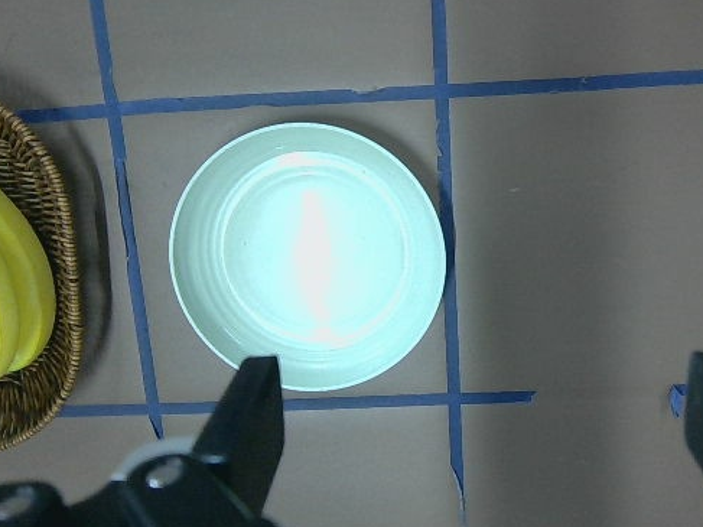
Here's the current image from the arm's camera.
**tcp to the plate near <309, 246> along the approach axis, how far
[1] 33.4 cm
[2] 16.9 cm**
1

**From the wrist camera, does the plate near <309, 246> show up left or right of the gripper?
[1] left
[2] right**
1

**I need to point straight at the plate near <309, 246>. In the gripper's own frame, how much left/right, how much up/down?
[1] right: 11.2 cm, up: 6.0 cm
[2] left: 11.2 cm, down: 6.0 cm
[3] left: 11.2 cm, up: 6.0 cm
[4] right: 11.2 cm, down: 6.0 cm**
2

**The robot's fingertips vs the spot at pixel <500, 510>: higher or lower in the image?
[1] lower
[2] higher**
2

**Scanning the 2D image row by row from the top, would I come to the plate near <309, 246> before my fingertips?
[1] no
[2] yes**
2

